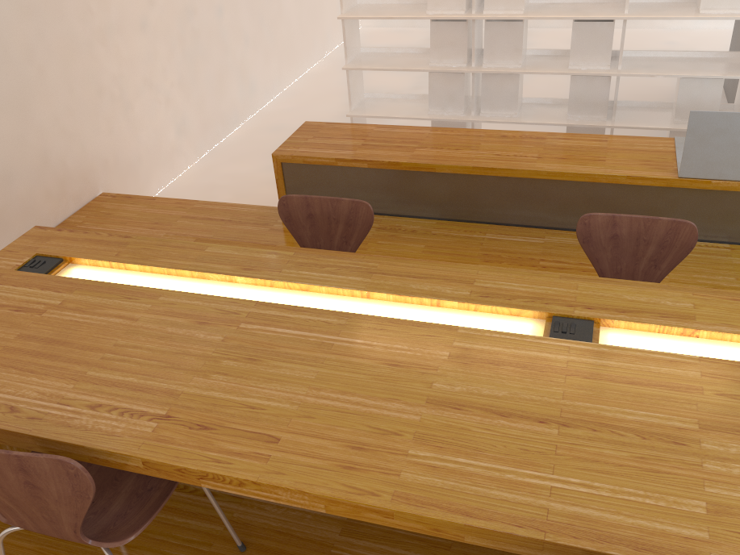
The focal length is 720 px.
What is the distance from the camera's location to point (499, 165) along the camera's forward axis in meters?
3.70

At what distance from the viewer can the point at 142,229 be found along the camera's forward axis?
4.11 m

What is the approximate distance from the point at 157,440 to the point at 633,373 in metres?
0.94

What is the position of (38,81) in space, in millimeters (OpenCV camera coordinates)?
(-1843, -1088, 3989)

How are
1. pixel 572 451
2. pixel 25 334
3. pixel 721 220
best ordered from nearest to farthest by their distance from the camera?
pixel 572 451, pixel 25 334, pixel 721 220

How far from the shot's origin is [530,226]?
3817mm

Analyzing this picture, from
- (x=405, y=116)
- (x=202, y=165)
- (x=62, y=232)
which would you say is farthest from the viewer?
(x=202, y=165)

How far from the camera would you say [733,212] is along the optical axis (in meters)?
3.45

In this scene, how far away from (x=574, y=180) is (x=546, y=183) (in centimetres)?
14

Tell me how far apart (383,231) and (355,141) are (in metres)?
0.60

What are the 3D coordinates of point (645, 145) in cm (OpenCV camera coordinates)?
(145, -70, 378)

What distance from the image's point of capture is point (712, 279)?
328 cm

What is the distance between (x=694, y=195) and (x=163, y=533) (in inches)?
112

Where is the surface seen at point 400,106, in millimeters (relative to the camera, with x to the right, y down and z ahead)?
(217, -1214, 5071)

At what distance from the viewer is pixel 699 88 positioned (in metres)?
4.34

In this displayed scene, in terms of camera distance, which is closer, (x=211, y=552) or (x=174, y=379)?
(x=174, y=379)

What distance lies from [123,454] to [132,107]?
12.9ft

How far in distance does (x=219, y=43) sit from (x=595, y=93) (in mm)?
3008

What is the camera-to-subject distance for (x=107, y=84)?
4542 millimetres

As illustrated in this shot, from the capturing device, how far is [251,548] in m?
1.86

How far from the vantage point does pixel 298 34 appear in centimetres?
719

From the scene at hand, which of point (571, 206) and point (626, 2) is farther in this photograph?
point (626, 2)

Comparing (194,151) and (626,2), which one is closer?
(626,2)
